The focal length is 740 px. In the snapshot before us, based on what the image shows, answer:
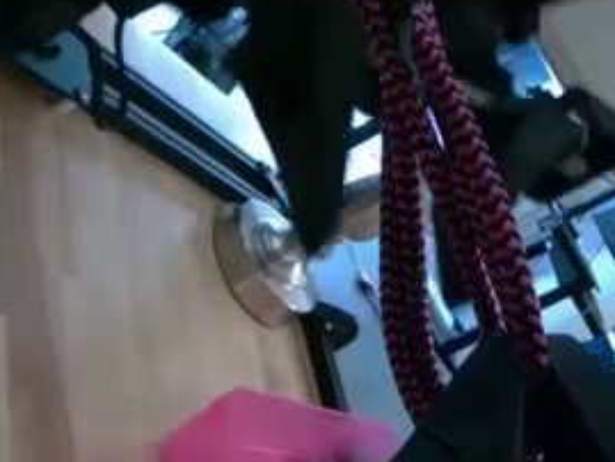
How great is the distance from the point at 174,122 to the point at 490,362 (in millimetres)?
690

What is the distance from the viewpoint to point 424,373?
4.31 inches

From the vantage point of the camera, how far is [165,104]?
29.33 inches

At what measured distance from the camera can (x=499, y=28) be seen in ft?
0.824

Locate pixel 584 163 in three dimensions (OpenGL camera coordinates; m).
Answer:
(0.112, 0.028, -0.287)

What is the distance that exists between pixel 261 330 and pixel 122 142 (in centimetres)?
21.2

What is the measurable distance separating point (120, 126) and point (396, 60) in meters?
0.605

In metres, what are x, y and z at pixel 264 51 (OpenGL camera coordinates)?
(-0.012, 0.055, -0.236)

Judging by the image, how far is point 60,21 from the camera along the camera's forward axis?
588 mm

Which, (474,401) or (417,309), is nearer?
(474,401)

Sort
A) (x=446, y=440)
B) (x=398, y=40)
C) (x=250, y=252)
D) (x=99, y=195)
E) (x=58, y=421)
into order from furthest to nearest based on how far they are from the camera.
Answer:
(x=250, y=252) > (x=99, y=195) > (x=58, y=421) > (x=398, y=40) > (x=446, y=440)

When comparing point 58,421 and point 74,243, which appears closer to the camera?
point 58,421

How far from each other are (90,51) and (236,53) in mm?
454

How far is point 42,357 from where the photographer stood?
49.3 centimetres

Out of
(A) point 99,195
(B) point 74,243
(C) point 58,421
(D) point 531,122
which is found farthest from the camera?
(A) point 99,195

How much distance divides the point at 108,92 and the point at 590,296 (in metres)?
3.115

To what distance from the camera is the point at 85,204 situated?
0.604 m

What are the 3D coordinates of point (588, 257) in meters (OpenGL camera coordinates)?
(1.386, -0.130, -3.481)

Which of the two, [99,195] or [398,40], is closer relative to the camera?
[398,40]

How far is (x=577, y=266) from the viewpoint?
3.320 metres

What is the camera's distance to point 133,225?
0.642 m

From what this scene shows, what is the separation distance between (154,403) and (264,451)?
0.384 feet

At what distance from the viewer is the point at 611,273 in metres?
3.413
